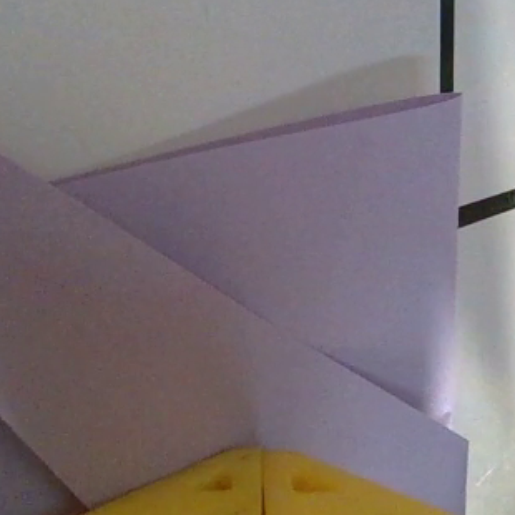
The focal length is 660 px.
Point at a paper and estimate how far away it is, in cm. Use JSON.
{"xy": [123, 367], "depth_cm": 7.6}
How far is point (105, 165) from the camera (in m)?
0.07
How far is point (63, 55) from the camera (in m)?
0.07
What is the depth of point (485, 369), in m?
0.13
